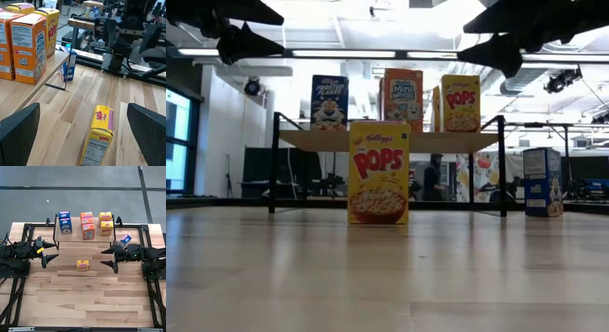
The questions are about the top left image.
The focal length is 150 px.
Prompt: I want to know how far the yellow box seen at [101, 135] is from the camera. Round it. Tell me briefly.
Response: Roughly 11 in from the viewpoint.

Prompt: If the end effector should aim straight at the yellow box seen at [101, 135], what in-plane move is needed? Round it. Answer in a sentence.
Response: Shift it 2 in to the right and 5 in down.

